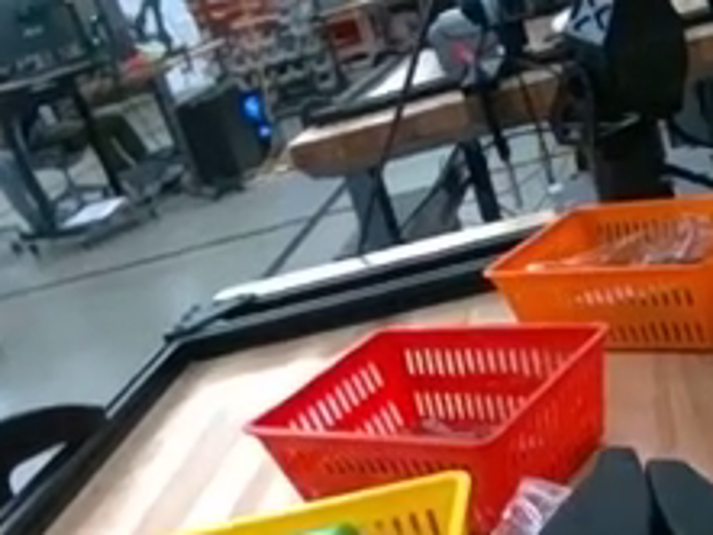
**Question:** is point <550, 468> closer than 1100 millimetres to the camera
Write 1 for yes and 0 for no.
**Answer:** 1

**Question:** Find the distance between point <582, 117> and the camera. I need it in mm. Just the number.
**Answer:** 722

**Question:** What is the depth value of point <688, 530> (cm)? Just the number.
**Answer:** 8.1

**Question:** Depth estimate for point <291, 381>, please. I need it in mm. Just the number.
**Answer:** 792

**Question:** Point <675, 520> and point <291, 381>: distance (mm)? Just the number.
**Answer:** 714

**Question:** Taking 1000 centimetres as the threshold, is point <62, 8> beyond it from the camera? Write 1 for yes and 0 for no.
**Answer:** 0

